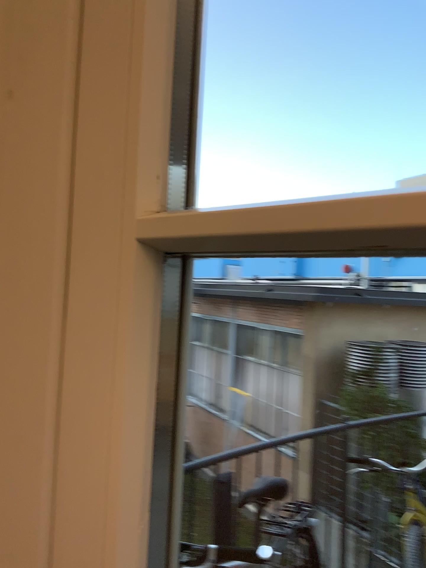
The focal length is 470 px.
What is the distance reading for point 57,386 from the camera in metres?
0.41

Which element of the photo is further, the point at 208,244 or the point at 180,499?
the point at 180,499

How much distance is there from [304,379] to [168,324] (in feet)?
2.67

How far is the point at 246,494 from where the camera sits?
2.94 feet

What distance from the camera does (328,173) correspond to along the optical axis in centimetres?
118

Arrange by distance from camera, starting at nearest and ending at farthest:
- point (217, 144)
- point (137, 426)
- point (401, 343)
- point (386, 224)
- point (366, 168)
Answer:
point (386, 224) < point (137, 426) < point (217, 144) < point (366, 168) < point (401, 343)

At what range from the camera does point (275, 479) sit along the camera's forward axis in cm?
99

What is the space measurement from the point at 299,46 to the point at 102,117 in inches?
31.6

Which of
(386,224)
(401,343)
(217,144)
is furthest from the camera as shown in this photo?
(401,343)

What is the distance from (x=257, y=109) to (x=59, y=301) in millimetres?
642

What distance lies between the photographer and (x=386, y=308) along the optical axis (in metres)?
1.45

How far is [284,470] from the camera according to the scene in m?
1.06

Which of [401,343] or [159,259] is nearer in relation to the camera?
[159,259]

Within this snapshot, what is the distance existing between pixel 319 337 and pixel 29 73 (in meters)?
0.91

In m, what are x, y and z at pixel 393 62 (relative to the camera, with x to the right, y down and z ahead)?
(0.56, -0.67, 1.48)

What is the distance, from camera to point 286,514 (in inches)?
42.4

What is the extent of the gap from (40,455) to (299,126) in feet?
2.89

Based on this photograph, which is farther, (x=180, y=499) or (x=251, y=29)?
(x=251, y=29)

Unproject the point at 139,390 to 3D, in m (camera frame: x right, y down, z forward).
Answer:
(-0.05, 0.08, 0.36)

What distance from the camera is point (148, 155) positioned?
0.36 m

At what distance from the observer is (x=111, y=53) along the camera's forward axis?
38cm

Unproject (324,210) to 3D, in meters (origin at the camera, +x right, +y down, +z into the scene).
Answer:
(0.06, -0.04, 0.26)

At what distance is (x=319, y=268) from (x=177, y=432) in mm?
902
